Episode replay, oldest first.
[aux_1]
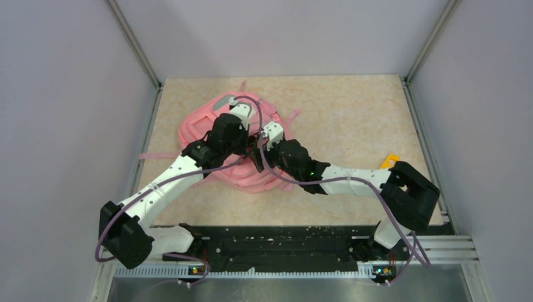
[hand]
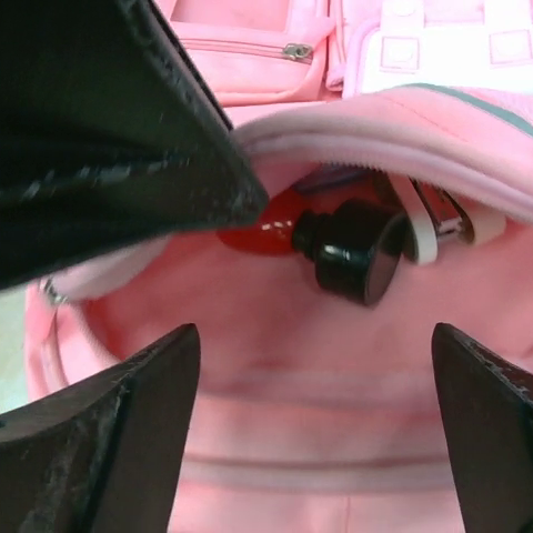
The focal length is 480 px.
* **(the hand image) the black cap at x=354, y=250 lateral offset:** 1.3 cm to the right
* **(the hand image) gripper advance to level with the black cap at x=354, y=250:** 4.6 cm
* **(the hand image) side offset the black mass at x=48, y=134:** 4.6 cm to the left
